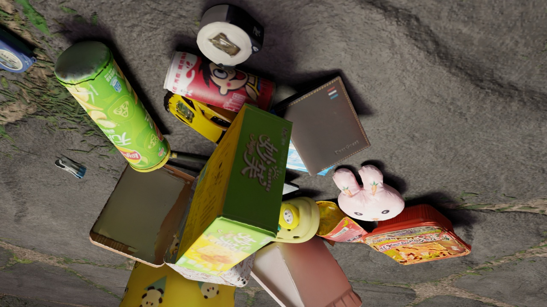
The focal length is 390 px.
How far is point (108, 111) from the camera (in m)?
0.519
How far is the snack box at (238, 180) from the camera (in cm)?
51.3
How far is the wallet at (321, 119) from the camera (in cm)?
53.1
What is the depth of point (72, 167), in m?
0.755
